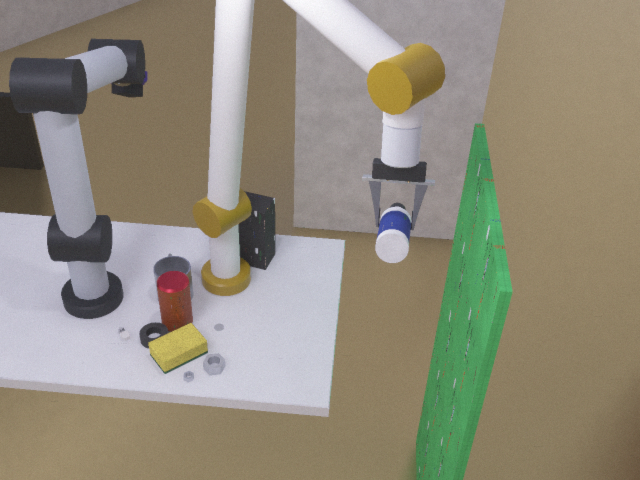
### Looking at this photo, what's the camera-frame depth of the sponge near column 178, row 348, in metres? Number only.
1.50

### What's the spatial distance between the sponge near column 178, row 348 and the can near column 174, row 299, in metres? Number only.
0.10

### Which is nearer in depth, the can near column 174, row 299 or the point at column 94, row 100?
can near column 174, row 299

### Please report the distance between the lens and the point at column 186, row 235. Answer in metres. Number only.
1.84

